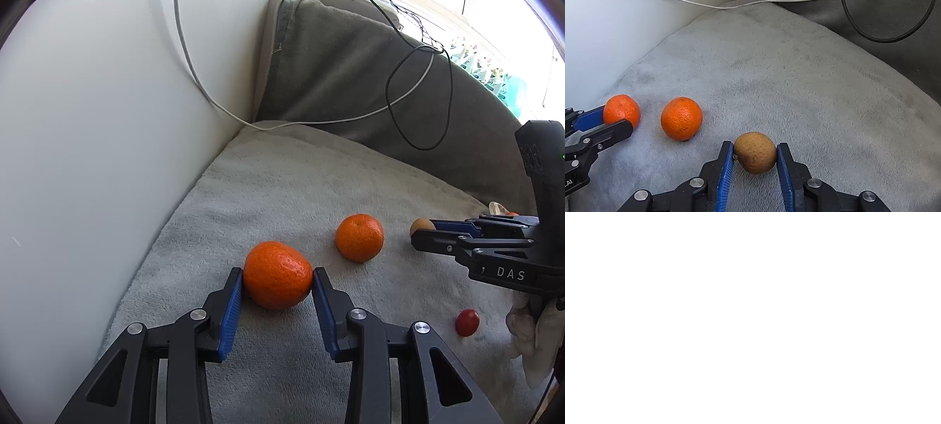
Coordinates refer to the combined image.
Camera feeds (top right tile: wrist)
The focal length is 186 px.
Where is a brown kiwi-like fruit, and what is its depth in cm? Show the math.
Pixel: (755, 157)
Edge pixels: (755, 131), (755, 174)
Apparent size = 174 - 131 = 43 px
Real size ≈ 2.8 cm
Distance from the camera = focal length × real size / apparent size = 186 × 2.8 / 43 = 12.1 cm
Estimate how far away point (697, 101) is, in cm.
17.0
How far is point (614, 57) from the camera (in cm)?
19.6
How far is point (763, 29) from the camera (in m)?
0.216
